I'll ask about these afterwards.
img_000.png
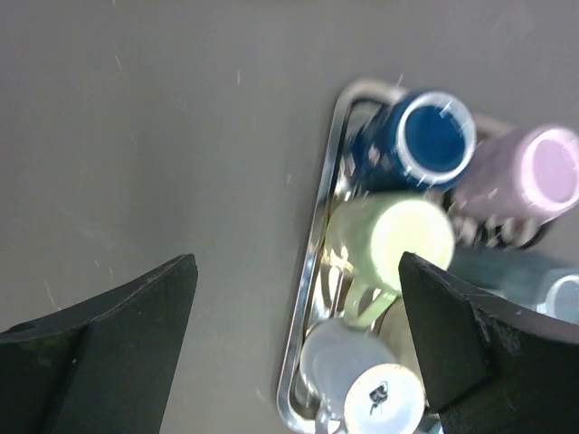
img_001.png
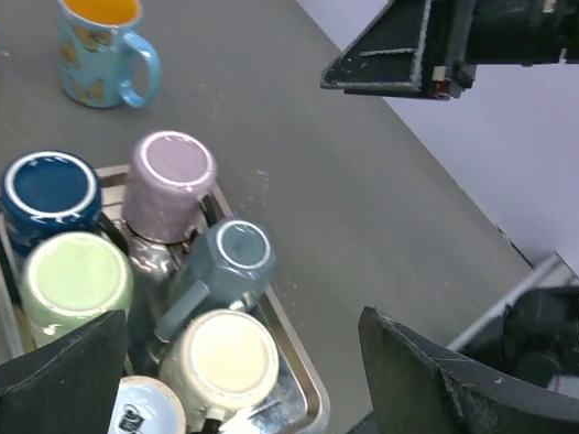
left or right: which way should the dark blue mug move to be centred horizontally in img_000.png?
left
